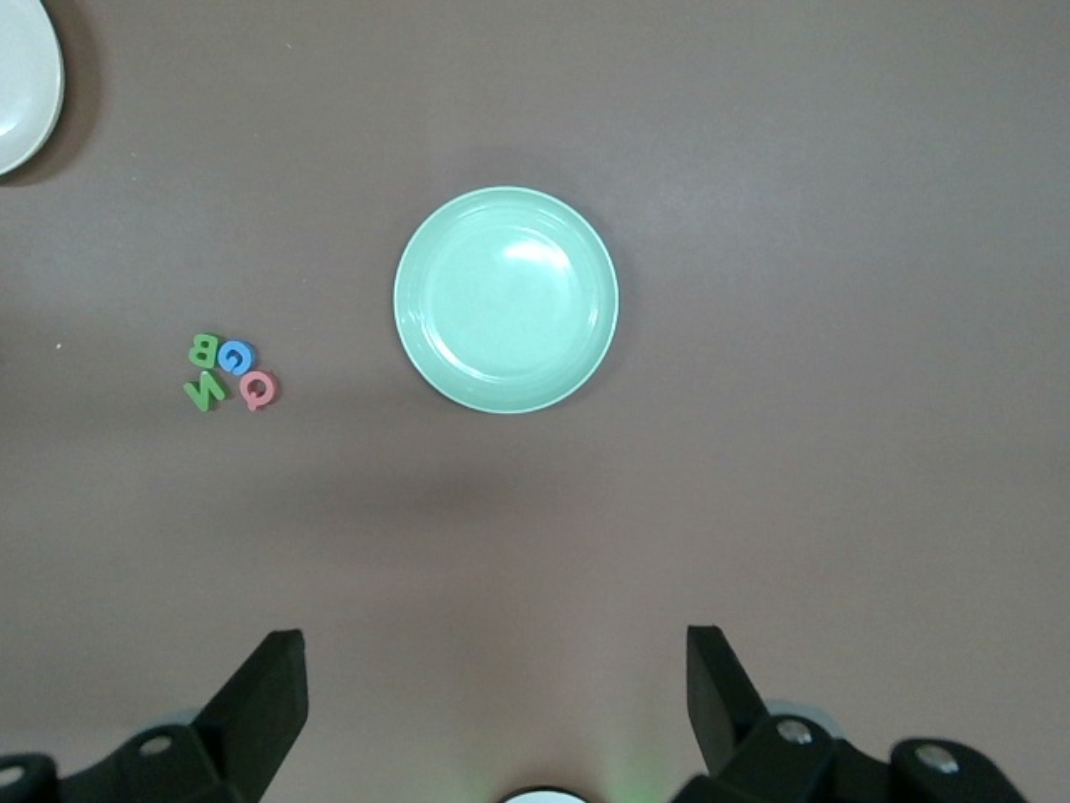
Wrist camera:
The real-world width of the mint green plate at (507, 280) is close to 7.7 inches.
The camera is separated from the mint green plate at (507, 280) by 23.2 inches.
